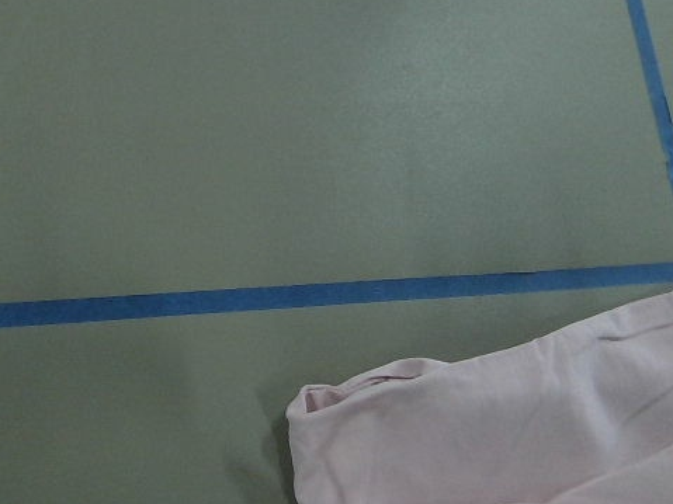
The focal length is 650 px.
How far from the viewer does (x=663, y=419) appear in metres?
0.309

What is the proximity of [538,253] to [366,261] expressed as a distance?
85 millimetres

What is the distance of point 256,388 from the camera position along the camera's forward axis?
27.2cm

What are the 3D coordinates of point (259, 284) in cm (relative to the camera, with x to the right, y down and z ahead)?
(-3.4, 1.4, 28.2)

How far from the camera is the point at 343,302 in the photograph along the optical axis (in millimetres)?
288

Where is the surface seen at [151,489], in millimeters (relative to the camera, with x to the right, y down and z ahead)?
(-73, 94, 253)

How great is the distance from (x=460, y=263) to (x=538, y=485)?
4.03 inches

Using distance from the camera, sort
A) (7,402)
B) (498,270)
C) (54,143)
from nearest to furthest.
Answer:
(7,402)
(54,143)
(498,270)

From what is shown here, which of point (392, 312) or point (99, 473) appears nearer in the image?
point (99, 473)

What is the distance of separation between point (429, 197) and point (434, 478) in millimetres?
126

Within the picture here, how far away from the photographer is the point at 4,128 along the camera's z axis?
0.274 metres

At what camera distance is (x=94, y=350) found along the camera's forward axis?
0.261 meters

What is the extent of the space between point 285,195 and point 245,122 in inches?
1.54

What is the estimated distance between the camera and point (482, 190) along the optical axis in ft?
1.043

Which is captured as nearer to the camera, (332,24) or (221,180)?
(221,180)

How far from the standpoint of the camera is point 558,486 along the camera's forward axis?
0.290 meters

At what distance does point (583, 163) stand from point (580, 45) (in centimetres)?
6.6

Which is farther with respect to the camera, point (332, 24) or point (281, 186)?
point (332, 24)

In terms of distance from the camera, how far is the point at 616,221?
0.330 meters

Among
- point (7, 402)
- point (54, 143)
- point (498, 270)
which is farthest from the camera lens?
point (498, 270)

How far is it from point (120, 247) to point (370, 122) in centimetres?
13.0

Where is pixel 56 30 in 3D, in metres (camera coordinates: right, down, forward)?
(-0.126, -0.100, 0.290)

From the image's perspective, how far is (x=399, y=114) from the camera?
1.043ft
